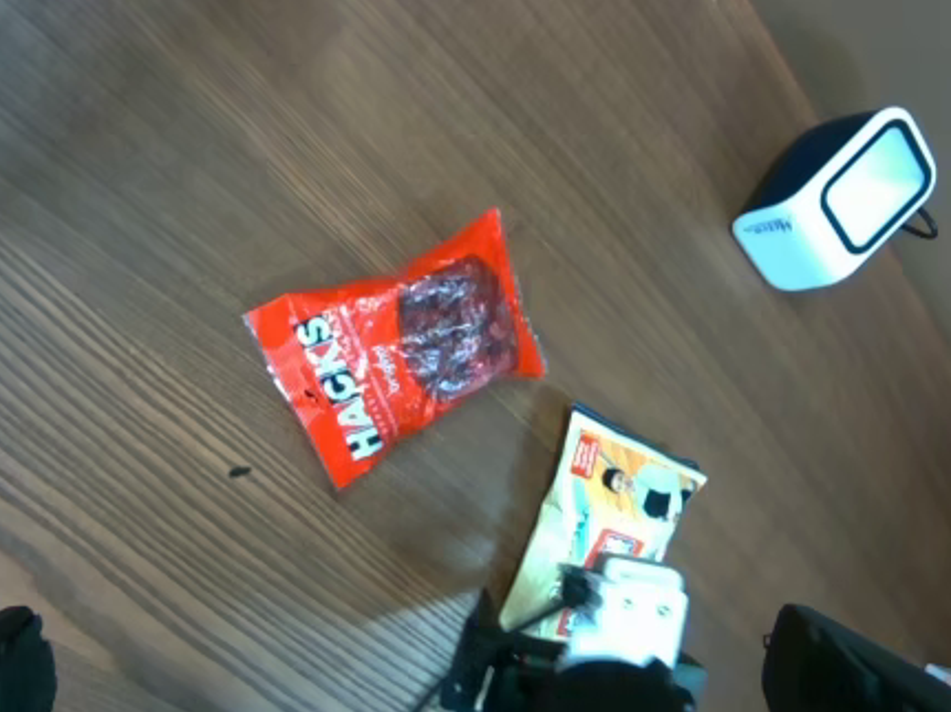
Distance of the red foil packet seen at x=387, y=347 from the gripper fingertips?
32.0cm

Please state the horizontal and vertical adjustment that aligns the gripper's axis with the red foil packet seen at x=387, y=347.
1.3cm to the left, then 8.5cm down

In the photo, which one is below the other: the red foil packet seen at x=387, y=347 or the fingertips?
the fingertips

